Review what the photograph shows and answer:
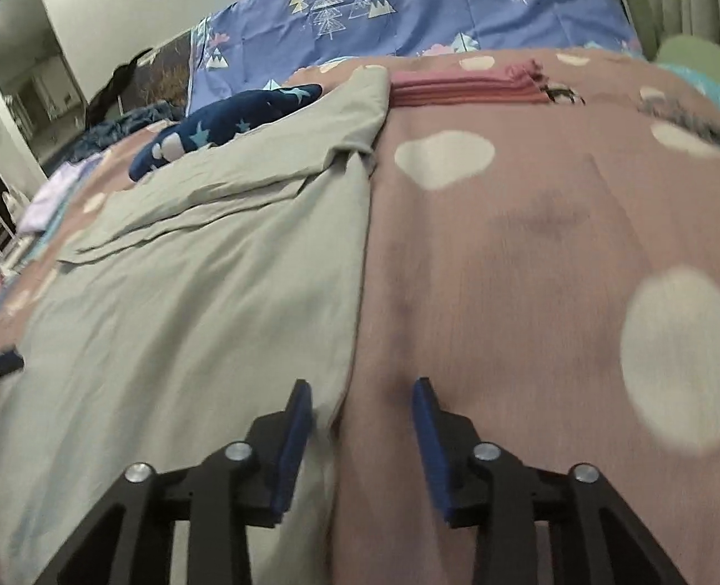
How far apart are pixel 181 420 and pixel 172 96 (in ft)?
4.519

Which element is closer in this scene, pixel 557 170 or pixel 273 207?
pixel 557 170

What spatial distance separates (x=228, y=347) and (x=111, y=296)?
181mm

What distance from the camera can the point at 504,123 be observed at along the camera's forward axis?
9.15 inches

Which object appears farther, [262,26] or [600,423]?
[262,26]

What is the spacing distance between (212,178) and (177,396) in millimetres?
243

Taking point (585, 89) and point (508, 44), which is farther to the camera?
point (508, 44)

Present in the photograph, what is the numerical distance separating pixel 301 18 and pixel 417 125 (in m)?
0.960

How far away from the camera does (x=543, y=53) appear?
1.623ft

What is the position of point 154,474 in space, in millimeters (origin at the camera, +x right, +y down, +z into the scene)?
(-52, 45, 65)

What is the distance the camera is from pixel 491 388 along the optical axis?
4.47 inches

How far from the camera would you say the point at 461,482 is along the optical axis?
7.0cm

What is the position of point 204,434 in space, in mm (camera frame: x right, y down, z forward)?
(-73, 66, 138)

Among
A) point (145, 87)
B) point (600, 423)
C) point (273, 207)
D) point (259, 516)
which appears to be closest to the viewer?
point (259, 516)

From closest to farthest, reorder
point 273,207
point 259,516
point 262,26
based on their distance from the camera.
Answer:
point 259,516 < point 273,207 < point 262,26

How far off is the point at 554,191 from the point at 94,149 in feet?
4.694

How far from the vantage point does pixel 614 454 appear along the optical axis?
81mm

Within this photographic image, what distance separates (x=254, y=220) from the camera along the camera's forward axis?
22.6 centimetres

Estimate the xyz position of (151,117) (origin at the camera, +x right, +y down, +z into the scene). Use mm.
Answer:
(-778, -662, 978)

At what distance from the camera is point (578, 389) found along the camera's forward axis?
0.100 meters

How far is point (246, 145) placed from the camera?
341 mm

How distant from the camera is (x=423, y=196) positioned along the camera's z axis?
0.190m

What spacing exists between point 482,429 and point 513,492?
45mm
